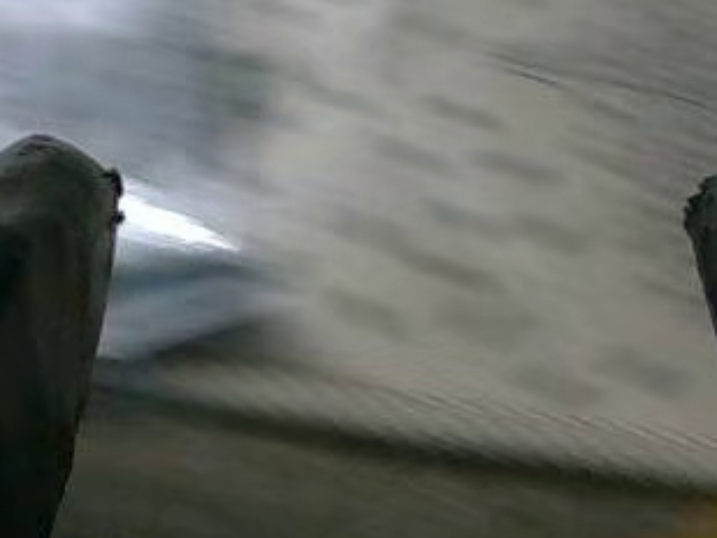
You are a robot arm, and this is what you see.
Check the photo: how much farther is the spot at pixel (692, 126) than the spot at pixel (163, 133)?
About 1.2 inches.
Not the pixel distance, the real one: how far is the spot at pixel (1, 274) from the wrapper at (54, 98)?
About 4.3 inches.
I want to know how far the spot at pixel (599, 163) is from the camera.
About 8.1 inches.
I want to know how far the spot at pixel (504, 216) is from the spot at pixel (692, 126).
About 2.1 inches.
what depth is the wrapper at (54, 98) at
About 6.7 inches.
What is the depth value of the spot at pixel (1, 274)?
About 2.8 inches.
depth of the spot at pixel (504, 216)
About 7.7 inches.
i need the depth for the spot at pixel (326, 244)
About 7.3 inches.
